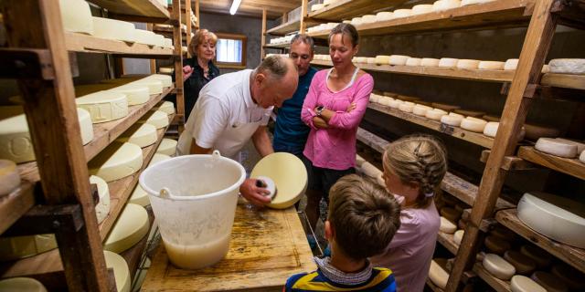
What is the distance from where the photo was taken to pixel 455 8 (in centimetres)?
168

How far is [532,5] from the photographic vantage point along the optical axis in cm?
127

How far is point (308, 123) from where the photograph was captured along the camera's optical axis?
2.24 meters

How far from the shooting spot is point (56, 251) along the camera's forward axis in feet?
2.90

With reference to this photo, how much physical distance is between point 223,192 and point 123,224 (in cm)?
76

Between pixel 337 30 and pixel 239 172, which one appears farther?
pixel 337 30

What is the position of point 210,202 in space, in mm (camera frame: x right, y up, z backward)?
(-247, -170, -841)

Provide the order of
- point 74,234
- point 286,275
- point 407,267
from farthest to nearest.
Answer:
point 407,267 → point 286,275 → point 74,234

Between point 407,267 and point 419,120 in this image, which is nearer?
point 407,267

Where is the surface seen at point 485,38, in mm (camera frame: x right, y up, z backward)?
(1410, 783, -2033)

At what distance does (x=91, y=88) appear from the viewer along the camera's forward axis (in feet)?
5.45

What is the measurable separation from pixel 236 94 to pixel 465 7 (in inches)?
55.8

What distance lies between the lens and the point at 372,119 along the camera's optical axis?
11.4 ft

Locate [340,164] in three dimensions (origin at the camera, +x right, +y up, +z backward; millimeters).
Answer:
(375, -146, -2180)

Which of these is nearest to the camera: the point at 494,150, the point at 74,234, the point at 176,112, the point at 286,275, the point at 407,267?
the point at 74,234

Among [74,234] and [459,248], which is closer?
[74,234]

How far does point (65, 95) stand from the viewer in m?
0.57

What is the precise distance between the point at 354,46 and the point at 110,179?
1755 millimetres

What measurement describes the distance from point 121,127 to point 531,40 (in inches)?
74.1

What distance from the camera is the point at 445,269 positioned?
184 cm

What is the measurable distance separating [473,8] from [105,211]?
2.06 metres

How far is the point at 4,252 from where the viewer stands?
0.81m

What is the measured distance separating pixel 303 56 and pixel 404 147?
1.49m
